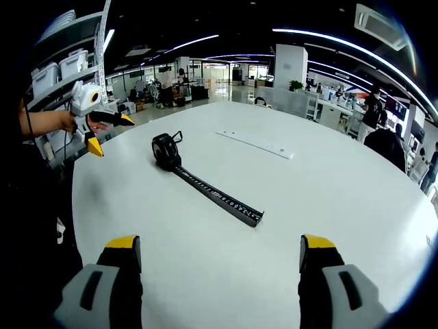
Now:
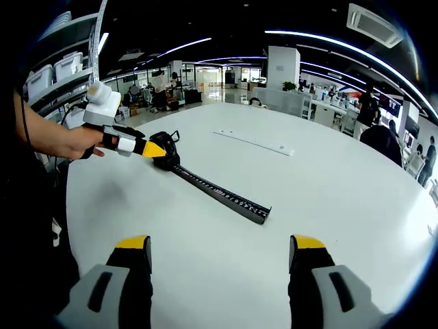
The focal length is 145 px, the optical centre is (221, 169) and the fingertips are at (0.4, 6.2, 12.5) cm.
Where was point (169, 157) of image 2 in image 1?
[171, 158]
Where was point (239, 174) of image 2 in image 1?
[237, 177]
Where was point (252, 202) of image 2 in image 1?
[246, 205]
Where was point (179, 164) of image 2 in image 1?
[180, 165]
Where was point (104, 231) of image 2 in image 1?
[107, 228]
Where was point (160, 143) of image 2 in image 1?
[162, 145]
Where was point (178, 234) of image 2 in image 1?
[176, 234]
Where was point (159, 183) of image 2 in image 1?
[161, 183]
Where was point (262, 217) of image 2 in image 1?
[255, 220]
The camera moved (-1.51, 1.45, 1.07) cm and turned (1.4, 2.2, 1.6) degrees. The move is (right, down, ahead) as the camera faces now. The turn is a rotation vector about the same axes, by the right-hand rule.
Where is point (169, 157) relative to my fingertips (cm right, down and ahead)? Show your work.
Match in image 1: (171, 158)
Lens distortion: small
Without the rotation = (171, 158) rotated by (-1.4, -2.2, -1.6) degrees = (165, 163)
Disparity in y = 163 - 157 = 6 px, too small to triangulate
Depth by eye ≈ 32.7 cm
Right of the camera ≈ -12.3 cm
Down from the camera ≈ -2.8 cm
From the fingertips = (right, down, depth) - fingertips = (-12.3, -2.8, 32.7) - (0.4, 6.2, 12.5) = (-12.7, -9.0, 20.2) cm
Is that point where the fingertips would close? no
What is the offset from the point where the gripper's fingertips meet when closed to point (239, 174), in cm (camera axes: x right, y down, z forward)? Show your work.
Match in image 1: (237, 177)
Lens distortion: small
Without the rotation = (237, 177) rotated by (-1.4, -2.2, -1.6) degrees = (232, 180)
Disparity in x = 232 - 239 = -7 px, too small to triangulate
Depth by eye ≈ 33.0 cm
Right of the camera = (x - centre x) × depth / focal length = (239 - 221) × 33.0 / 145 = 4.1 cm
Down from the camera = (y - centre y) × depth / focal length = (174 - 169) × 33.0 / 145 = 1.1 cm
From the fingertips = (right, down, depth) - fingertips = (4.1, 1.1, 33.0) - (0.4, 6.2, 12.5) = (3.7, -5.1, 20.5) cm
Is that point where the fingertips would close? no
